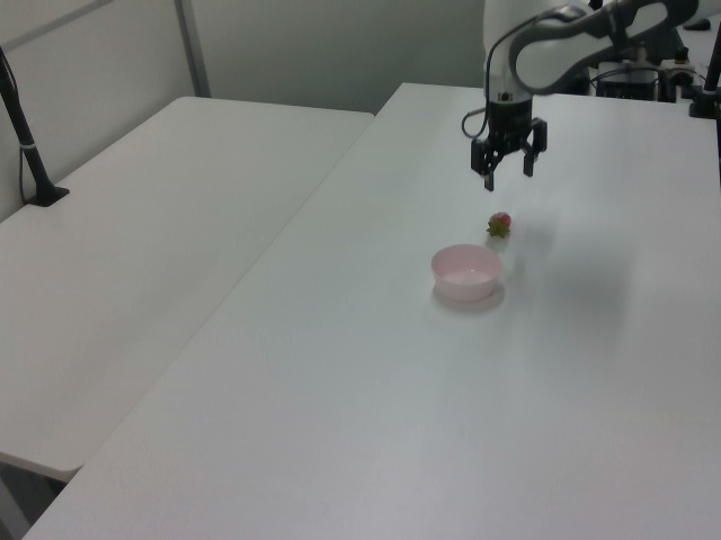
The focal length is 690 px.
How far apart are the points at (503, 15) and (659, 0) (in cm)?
24.1
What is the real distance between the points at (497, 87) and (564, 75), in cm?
16.3
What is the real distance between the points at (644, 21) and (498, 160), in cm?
36.0
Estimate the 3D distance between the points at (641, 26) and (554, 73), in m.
0.125
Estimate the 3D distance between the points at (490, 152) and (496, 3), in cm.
26.6
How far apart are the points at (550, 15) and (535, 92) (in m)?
0.116
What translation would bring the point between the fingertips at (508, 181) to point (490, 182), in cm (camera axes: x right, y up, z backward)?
-3.9, -0.6, 2.9
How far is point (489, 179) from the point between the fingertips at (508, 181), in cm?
5.2
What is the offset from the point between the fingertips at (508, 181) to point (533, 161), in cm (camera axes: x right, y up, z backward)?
4.2, 3.5, 1.5
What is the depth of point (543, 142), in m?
1.235
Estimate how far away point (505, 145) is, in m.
1.193
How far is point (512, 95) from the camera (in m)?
1.118
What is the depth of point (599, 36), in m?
0.925
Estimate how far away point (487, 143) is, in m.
1.191
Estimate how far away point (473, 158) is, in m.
1.211
